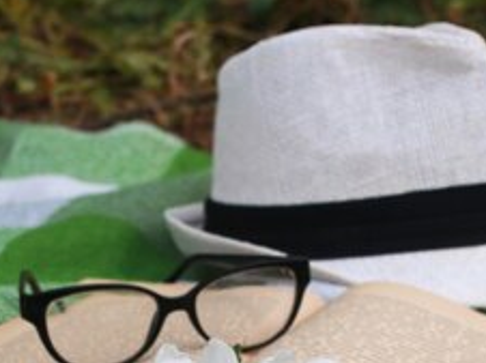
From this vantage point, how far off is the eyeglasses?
96.4 centimeters.
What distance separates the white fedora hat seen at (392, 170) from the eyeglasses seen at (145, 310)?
15.3 centimeters.
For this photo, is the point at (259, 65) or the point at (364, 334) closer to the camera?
The point at (364, 334).
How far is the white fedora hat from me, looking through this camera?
105.9 centimeters.
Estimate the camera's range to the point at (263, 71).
107.2 centimeters.
